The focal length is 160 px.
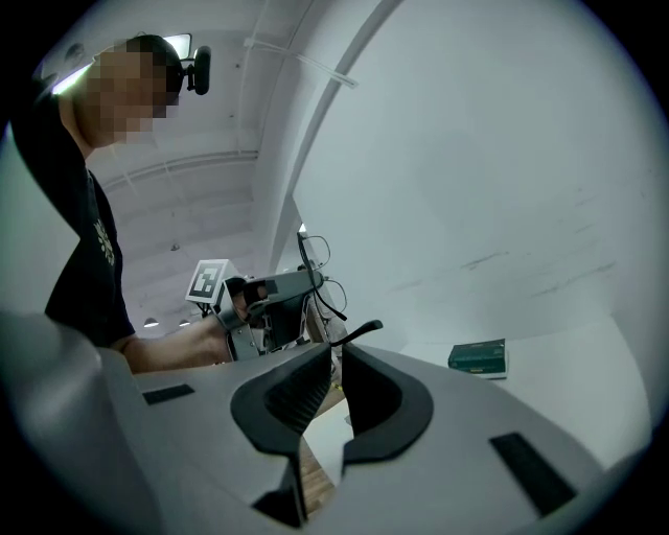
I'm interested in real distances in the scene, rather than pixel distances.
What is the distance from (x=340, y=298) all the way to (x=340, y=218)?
0.59 metres

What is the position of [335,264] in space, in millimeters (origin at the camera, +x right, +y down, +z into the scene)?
(-14, -8, 1114)

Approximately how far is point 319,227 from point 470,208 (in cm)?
95.8

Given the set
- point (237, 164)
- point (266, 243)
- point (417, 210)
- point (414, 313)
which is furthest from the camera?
point (266, 243)

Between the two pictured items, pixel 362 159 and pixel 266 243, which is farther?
pixel 266 243

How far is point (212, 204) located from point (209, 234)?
1092 mm

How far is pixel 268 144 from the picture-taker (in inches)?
63.30

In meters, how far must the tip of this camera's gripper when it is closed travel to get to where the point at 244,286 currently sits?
0.15

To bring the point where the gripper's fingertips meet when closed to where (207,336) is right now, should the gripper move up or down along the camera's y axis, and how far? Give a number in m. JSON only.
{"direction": "down", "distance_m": 0.044}

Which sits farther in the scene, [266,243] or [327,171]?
[266,243]

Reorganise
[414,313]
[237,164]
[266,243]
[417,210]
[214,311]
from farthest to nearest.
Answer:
[266,243] > [237,164] > [414,313] > [417,210] > [214,311]

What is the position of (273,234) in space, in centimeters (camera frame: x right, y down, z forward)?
(-92.7, -45.8, 218.3)

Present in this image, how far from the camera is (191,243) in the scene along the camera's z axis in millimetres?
3185

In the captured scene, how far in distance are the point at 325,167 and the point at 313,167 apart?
0.17 meters

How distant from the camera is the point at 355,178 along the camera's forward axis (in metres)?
0.74

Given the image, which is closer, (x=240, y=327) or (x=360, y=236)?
(x=240, y=327)

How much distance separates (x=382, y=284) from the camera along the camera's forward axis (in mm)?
788

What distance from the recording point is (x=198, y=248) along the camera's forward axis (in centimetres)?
343.7

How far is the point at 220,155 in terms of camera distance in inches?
64.58

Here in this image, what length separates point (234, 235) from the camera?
384.2 centimetres

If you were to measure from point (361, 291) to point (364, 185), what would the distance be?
1.941 feet

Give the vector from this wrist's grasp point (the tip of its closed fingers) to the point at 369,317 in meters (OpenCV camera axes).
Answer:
(0.208, 0.264, 0.834)

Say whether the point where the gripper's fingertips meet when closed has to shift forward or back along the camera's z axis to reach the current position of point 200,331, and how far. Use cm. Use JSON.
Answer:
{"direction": "forward", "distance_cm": 6.0}

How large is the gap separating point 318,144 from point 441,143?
81.3 centimetres

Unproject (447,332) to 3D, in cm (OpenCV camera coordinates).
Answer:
(44.7, 27.0, 53.1)

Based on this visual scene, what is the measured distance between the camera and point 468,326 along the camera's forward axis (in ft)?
1.49

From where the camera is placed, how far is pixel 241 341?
0.584 ft
